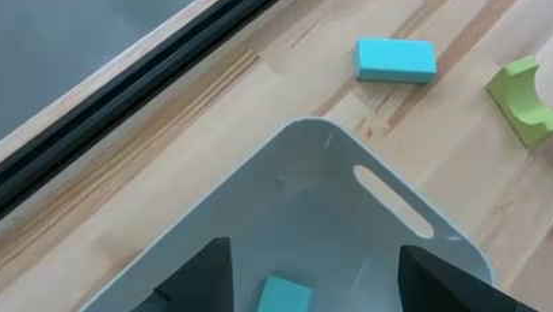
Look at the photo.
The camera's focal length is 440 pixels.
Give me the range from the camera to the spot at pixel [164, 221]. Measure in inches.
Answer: 11.5
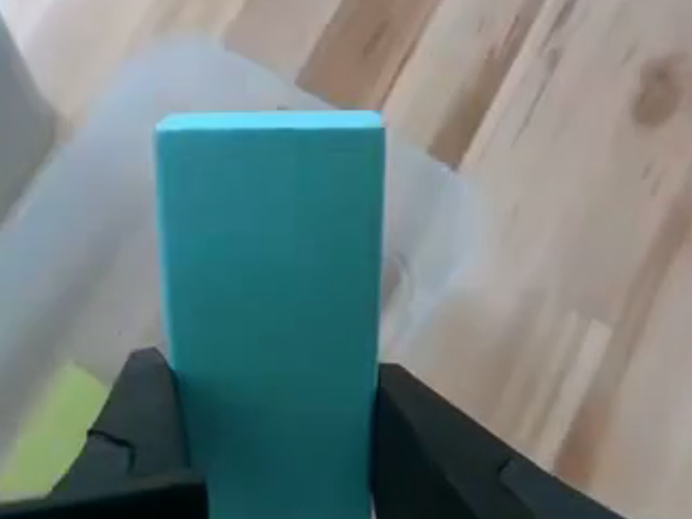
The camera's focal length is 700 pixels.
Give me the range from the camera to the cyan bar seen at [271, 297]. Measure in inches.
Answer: 3.6
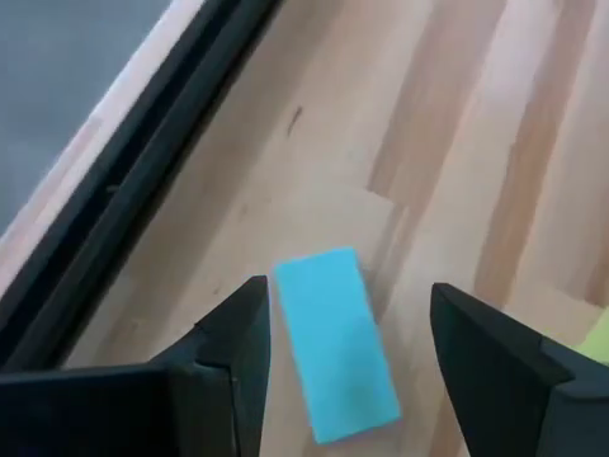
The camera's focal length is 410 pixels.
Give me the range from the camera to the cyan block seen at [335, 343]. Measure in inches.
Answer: 5.4
